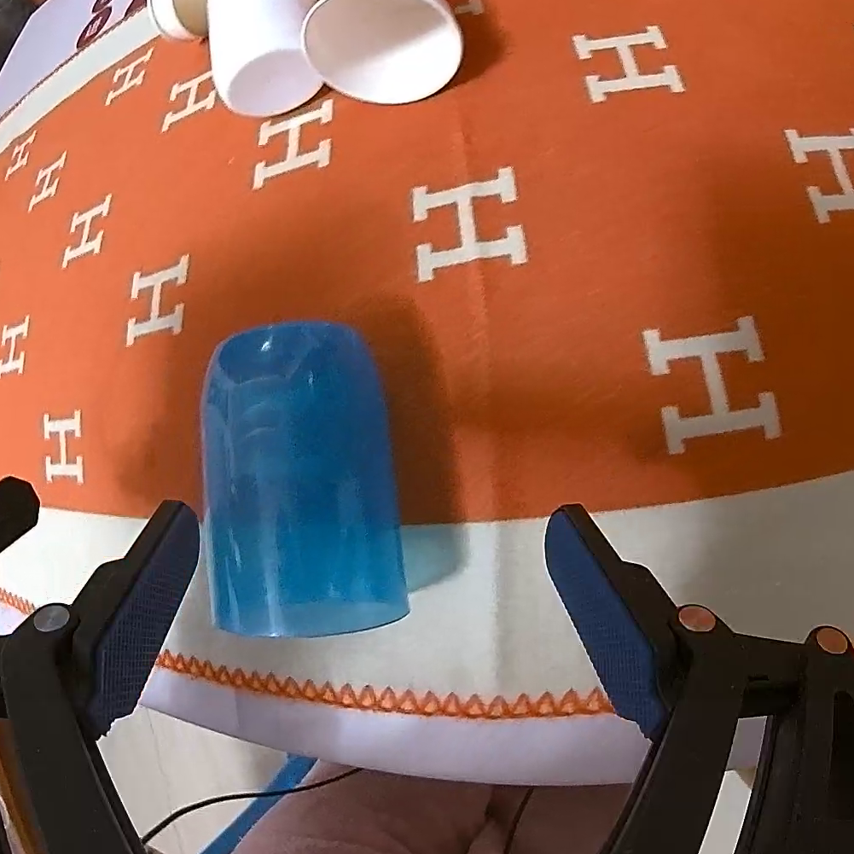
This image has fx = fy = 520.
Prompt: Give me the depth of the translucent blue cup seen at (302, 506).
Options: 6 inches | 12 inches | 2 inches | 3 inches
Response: 6 inches

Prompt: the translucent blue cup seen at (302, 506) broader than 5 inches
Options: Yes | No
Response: No

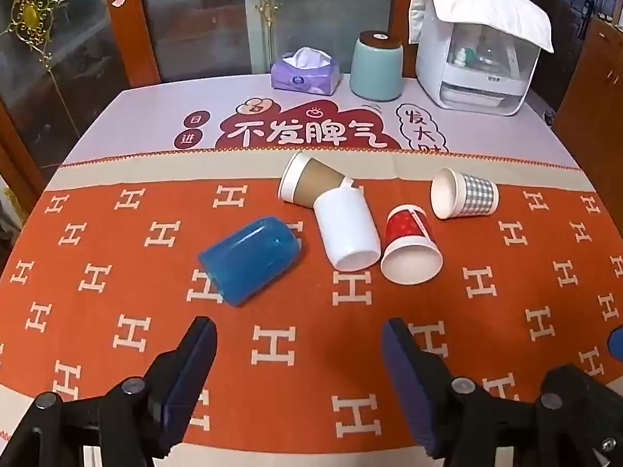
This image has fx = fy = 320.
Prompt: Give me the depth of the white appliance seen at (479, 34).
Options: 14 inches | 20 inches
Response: 20 inches

